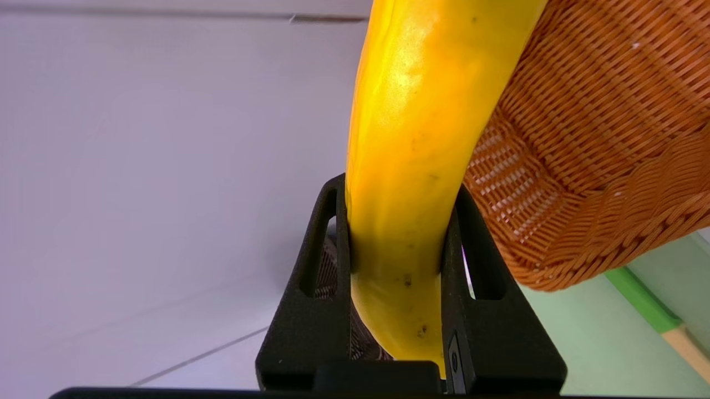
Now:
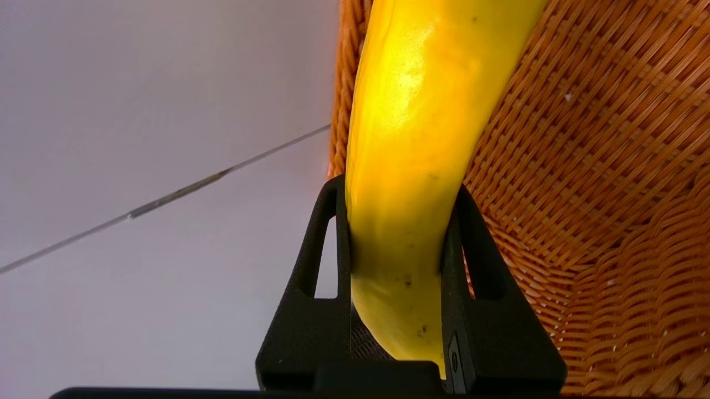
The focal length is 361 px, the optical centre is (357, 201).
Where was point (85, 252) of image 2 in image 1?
[241, 35]
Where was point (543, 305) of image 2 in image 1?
[551, 215]
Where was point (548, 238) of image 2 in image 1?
[571, 166]
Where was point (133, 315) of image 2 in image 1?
[230, 121]
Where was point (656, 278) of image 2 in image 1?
[660, 182]
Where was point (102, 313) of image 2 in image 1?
[215, 105]
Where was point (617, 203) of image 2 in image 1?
[641, 138]
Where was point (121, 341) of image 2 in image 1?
[209, 143]
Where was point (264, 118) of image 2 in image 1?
out of view
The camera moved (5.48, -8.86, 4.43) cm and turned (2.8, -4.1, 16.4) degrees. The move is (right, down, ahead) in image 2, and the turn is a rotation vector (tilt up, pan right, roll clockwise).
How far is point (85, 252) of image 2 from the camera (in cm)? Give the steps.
Match in image 1: (241, 35)
Lens distortion: small
Corrected for the turn = (241, 35) rotated by (-2.8, 4.1, -16.4) degrees = (233, 93)
Shift in y = 93 - 252 = -159 px
Pixels from centre = 93 - 201 = -108 px
Depth = (focal length * move down - pixels from centre * move ahead) / shift = (361 * (-8.86) - (-108) * 4.43) / (-159) = (-3198.46 - (-478.44)) / (-159) = -2720.02 / (-159) = 17.1 cm
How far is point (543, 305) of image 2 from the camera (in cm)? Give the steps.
Match in image 1: (551, 215)
Lens distortion: small
Corrected for the turn = (551, 215) rotated by (-2.8, 4.1, -16.4) degrees = (584, 172)
Shift in y = 172 - 305 = -133 px
Pixels from centre = 172 - 201 = -29 px
Depth = (focal length * move down - pixels from centre * move ahead) / shift = (361 * (-8.86) - (-29) * 4.43) / (-133) = (-3198.46 - (-128.47)) / (-133) = -3069.99 / (-133) = 23.1 cm
